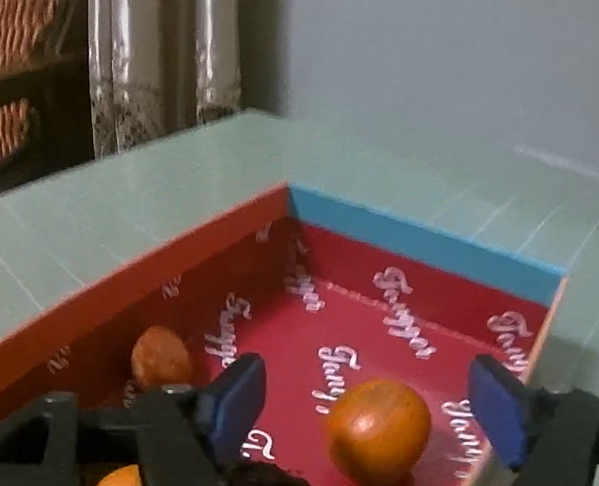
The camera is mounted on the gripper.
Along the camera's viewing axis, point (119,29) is 63.0 centimeters out.
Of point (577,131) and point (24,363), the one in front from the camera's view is point (24,363).
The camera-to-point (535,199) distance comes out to 45.3 centimeters.
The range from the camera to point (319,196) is 30.9 centimeters.
